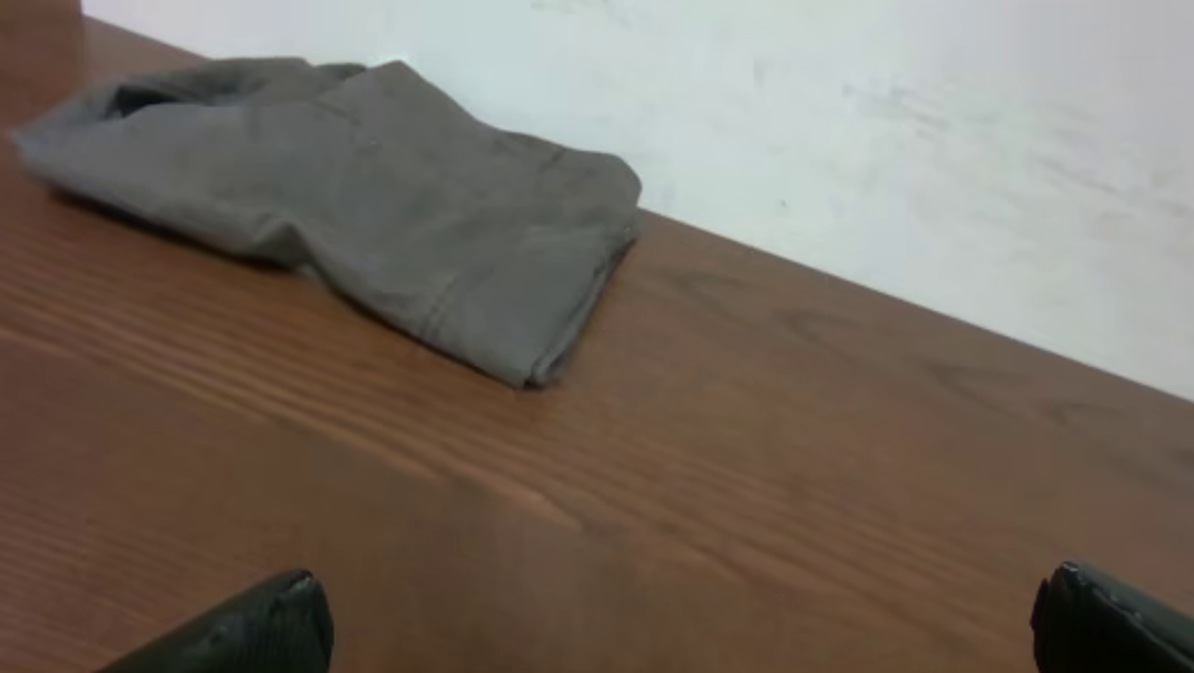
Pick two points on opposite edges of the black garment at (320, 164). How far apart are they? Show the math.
Real span ~ 29.8 cm
Opposite edges: (126, 80), (600, 287)
Span in pixels = sqrt((600 - 126)**2 + (287 - 80)**2) = 517 px
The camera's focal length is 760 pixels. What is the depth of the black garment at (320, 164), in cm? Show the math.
Distance = focal length * real span / span in pixels = 760 * 29.8 / 517 = 43.8 cm
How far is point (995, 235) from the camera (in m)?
0.589
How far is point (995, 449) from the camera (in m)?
0.476
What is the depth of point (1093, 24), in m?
0.509
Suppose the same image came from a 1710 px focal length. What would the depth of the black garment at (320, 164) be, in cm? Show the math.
Distance = focal length * real span / span in pixels = 1710 * 29.8 / 517 = 98.6 cm
